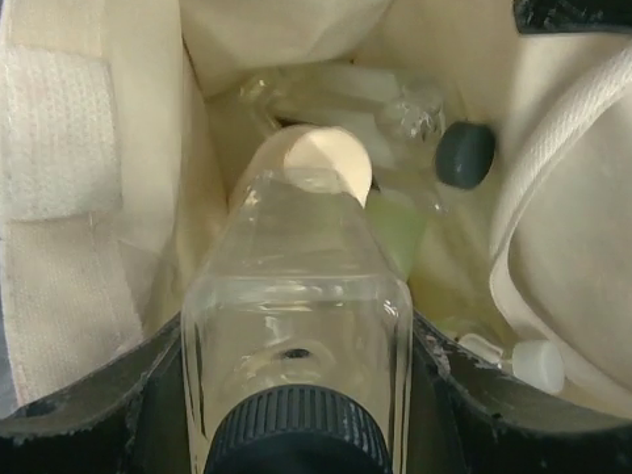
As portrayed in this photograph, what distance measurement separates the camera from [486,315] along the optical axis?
333 millimetres

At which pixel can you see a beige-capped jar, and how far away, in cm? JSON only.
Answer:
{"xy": [326, 166], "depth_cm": 25.7}

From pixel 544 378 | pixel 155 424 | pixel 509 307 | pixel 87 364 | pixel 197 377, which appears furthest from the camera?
pixel 509 307

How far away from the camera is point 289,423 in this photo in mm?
82

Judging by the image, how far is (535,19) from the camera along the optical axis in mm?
180

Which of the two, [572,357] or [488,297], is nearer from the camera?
[572,357]

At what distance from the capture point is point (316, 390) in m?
0.09

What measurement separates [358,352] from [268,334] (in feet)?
0.06

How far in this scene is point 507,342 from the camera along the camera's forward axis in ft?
1.07

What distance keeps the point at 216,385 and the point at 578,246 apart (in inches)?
9.17

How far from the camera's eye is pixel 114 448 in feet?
0.21

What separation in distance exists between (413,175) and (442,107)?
4.1 cm

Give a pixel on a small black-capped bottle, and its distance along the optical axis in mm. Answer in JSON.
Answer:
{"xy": [465, 154], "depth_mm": 263}

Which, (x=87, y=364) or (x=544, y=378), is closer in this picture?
(x=87, y=364)

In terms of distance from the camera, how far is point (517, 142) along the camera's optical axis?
0.25 m

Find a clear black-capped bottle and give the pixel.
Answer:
(300, 303)

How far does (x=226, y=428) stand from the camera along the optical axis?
0.280ft

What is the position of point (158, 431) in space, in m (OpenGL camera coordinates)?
(-0.026, -0.032, -0.083)

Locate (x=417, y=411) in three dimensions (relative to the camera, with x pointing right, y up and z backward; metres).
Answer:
(0.019, -0.033, -0.098)

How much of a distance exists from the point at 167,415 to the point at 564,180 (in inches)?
9.15
